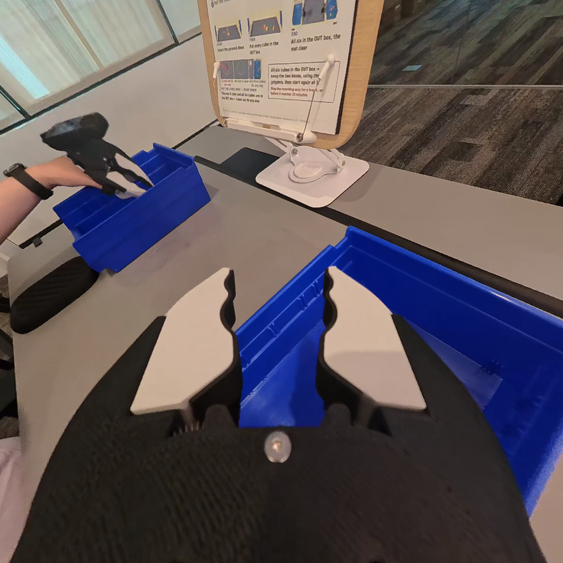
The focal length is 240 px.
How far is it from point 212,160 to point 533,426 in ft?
2.614

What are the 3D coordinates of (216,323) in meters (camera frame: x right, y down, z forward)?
(-0.024, 0.016, 0.089)

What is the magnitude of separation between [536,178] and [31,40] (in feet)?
11.778

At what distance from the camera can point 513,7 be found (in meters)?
2.689

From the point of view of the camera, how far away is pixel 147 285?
1.498ft

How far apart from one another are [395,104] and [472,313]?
2.601 meters

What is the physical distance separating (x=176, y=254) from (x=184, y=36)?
125.90 inches

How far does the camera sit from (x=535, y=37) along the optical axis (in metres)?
2.152

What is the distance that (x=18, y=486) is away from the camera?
0.346 meters

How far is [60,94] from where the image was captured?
204.2cm

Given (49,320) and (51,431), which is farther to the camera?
(49,320)

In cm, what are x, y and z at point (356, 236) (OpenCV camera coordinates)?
(8.5, -5.2, 27.0)

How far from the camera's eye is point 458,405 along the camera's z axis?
0.062 meters

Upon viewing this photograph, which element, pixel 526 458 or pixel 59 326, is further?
pixel 59 326

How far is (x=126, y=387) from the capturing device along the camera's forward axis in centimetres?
6.6

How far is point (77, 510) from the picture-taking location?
0.044 meters

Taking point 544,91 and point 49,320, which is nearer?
point 49,320
